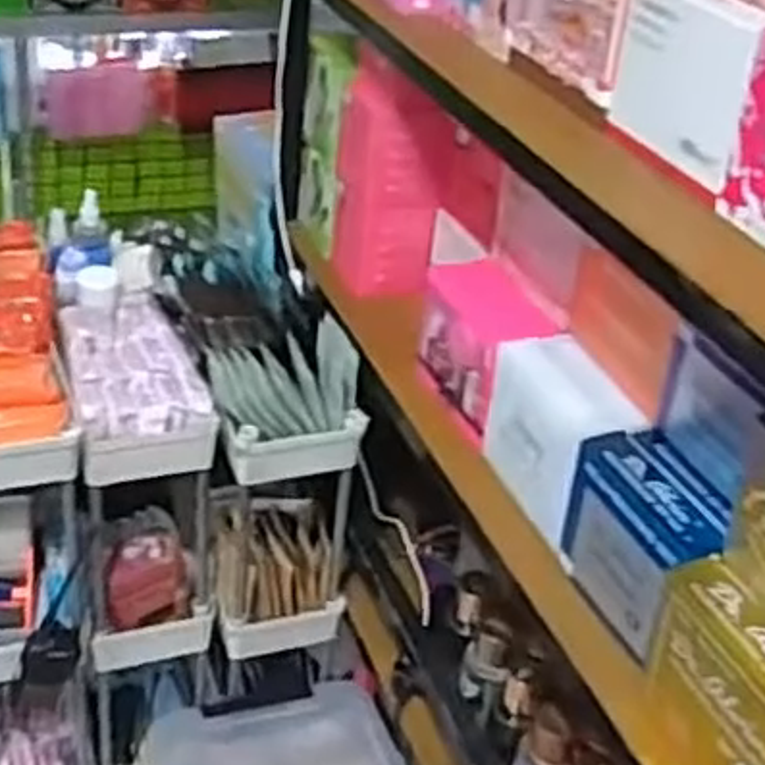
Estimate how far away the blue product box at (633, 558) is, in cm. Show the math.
Edges: (654, 428), (642, 660)
Real size ~ 16.9 cm
Size in the image = sqrt((654 - 642)**2 + (660 - 428)**2) = 232 px
Focal length ~ 1140 px
Depth = focal length * real size / size in the image = 1140 * 16.9 / 232 = 83.0 cm
